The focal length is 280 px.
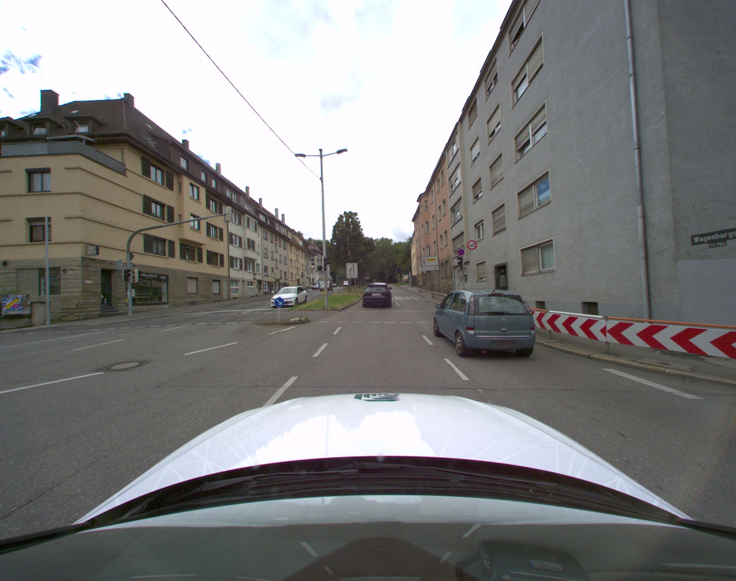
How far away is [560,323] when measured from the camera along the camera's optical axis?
759 centimetres

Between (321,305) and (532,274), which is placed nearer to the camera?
(532,274)

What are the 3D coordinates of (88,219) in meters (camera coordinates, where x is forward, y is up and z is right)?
(17.34, 4.33, -17.90)

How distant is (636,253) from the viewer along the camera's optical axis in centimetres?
738

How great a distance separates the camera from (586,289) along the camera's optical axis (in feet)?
30.0

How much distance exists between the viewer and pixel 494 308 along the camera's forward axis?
20.3ft

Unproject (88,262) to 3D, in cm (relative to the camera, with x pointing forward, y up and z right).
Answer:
(1716, 160, -1776)

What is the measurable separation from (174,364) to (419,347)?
567cm

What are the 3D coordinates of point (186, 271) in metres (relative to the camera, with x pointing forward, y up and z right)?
(26.03, 1.67, -17.64)

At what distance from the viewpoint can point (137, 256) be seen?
20.7m

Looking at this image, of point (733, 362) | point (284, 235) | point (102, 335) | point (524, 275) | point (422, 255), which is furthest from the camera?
point (284, 235)

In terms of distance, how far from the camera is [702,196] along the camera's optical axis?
6.40 meters

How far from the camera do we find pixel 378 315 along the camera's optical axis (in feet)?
47.5

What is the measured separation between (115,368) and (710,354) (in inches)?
461

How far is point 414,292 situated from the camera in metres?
34.5

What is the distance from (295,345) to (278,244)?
46853 millimetres

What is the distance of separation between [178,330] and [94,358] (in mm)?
3968

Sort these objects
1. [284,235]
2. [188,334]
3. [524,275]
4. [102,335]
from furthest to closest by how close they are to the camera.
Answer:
[284,235]
[524,275]
[102,335]
[188,334]

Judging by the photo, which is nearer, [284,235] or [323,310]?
[323,310]

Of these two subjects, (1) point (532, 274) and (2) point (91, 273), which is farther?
(2) point (91, 273)

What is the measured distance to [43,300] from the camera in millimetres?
16824

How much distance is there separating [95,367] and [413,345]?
7.22 meters

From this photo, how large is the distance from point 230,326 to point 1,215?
18.8 metres
